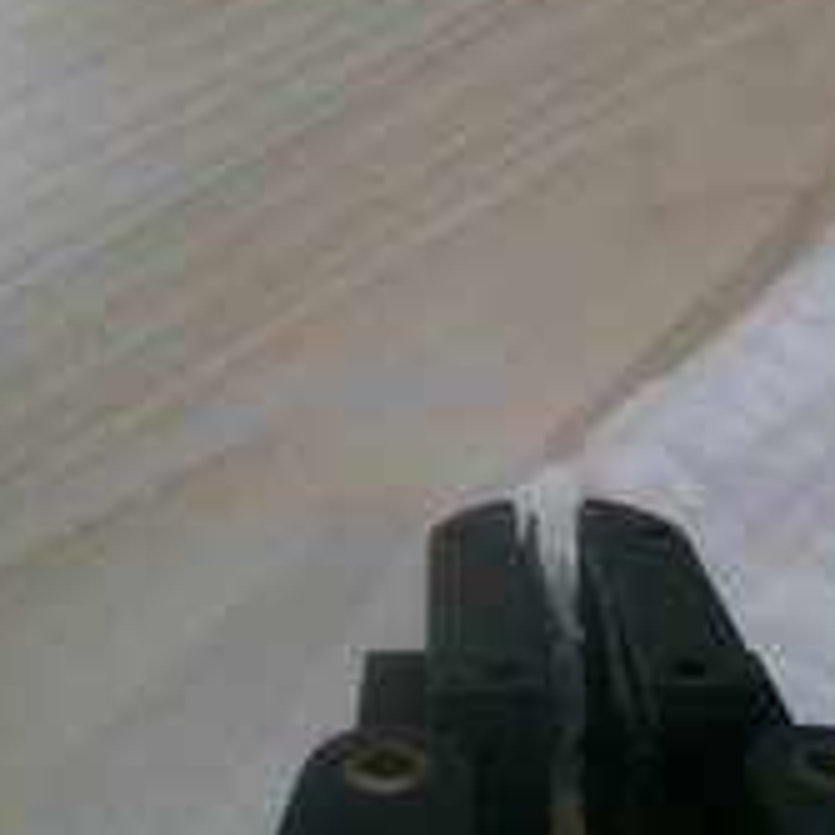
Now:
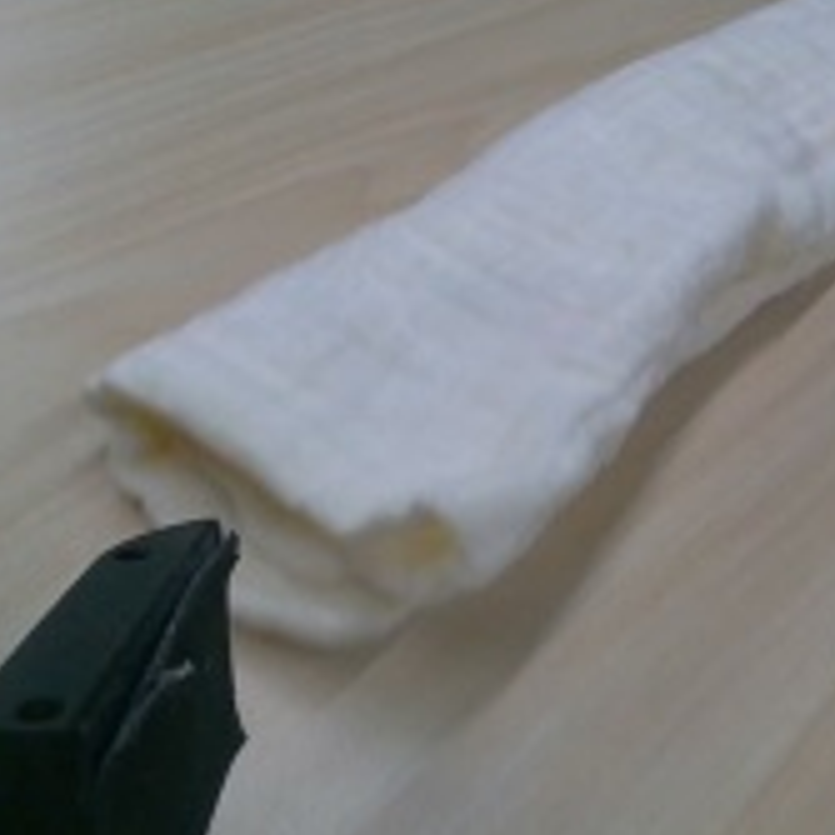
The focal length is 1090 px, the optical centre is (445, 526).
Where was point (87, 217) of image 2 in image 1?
[235, 268]
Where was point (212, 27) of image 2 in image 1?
out of view
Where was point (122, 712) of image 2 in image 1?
on the gripper
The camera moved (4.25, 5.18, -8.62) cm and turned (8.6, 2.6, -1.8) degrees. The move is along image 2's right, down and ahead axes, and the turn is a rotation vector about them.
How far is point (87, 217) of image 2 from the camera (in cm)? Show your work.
Match in image 1: (235, 268)
Lens distortion: small
With the camera's turn undone = (235, 268) rotated by (-8.6, -2.6, 1.8) degrees = (194, 427)
Shift in y = 427 - 217 = 210 px
Pixels from centre = 427 - 526 = -99 px
Depth = (focal length × move down - pixels from centre × move ahead) / shift = (1090 × 5.18 - (-99) × (-8.62)) / 210 = (5646.2 - 853.38) / 210 = 4792.82 / 210 = 22.8 cm
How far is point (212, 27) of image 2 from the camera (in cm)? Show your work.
Match in image 1: out of view, so can't triangulate
Estimated depth ≈ 28.0 cm
